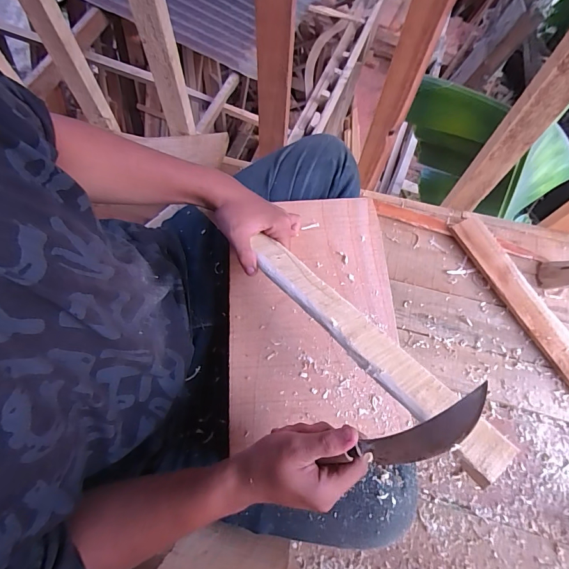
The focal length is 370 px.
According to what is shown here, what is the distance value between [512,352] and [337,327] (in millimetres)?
501

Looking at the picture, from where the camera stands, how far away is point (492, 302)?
0.711m

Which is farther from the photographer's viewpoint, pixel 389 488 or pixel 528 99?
pixel 528 99

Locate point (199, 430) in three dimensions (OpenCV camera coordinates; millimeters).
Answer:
(-106, 183, 468)

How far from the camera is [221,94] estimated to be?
1.975 meters

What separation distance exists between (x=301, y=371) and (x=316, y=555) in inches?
12.99

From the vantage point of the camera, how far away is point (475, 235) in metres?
0.744

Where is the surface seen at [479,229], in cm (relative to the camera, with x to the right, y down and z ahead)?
(39.1, -11.1, 75.1)

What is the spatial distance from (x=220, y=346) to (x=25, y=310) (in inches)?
11.14

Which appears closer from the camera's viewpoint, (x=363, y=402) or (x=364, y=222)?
(x=363, y=402)

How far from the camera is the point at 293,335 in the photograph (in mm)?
457

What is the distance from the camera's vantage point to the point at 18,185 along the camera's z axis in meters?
0.243

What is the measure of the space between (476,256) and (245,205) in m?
0.512

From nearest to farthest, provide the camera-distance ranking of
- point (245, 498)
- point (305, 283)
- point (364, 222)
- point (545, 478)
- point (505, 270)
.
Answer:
1. point (245, 498)
2. point (305, 283)
3. point (364, 222)
4. point (545, 478)
5. point (505, 270)

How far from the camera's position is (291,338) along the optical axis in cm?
45.6

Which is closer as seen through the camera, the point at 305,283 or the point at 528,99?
the point at 305,283

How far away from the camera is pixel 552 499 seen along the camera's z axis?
23.47 inches

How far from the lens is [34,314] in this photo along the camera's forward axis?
0.244 meters

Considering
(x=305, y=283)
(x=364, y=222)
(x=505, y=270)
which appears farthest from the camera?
(x=505, y=270)

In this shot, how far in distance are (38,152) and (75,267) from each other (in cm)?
8.3

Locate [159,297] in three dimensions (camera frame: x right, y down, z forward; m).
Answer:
(-0.136, 0.014, 0.408)

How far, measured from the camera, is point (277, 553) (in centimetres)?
45.6

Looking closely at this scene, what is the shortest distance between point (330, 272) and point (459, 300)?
0.363 metres
